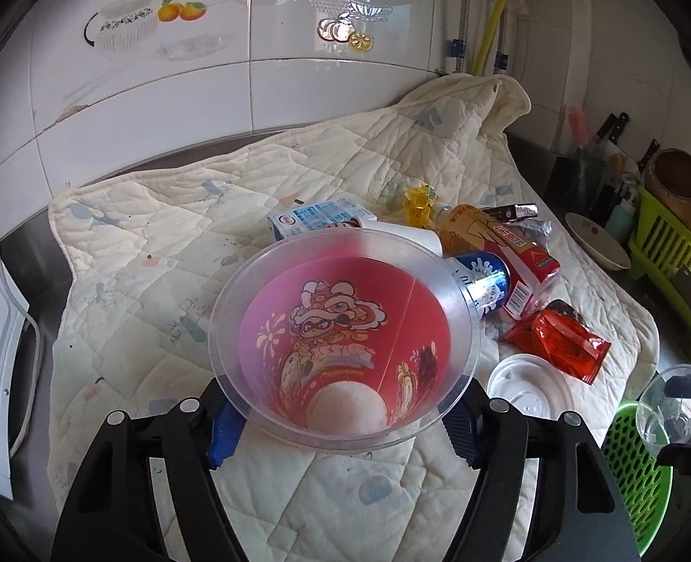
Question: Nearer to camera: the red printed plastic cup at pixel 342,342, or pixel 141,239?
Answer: red printed plastic cup at pixel 342,342

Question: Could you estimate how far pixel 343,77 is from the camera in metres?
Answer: 0.344

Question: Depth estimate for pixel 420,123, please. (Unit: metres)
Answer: 0.383

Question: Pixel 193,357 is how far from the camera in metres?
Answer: 0.205

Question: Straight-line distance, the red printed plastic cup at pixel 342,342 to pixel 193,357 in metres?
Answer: 0.143

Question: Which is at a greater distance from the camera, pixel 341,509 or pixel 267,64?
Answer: pixel 267,64

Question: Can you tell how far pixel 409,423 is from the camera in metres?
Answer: 0.067

